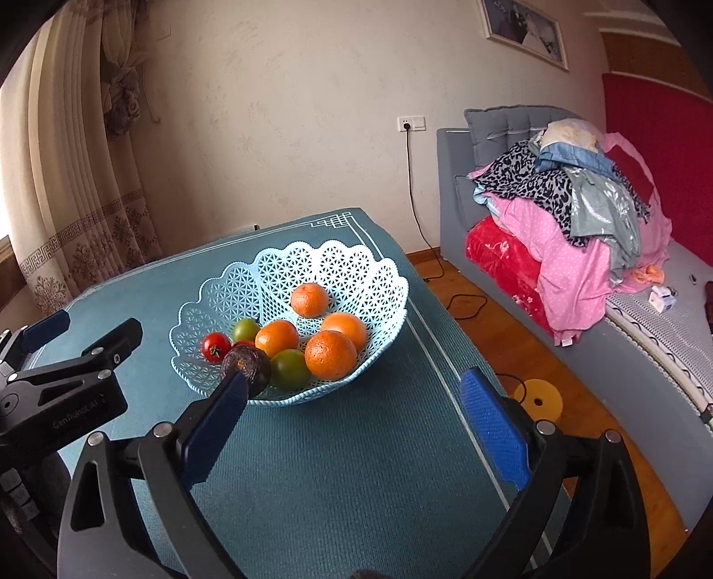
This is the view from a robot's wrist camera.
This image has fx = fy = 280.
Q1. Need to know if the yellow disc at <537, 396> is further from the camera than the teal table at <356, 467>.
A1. Yes.

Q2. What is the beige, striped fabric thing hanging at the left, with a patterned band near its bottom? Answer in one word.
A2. Curtain

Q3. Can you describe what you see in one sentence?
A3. A light blue lattice basket of fruit sits on a teal-covered table in a room, with a pile of clothes on grey furniture to the right and black gripper arms in the foreground.

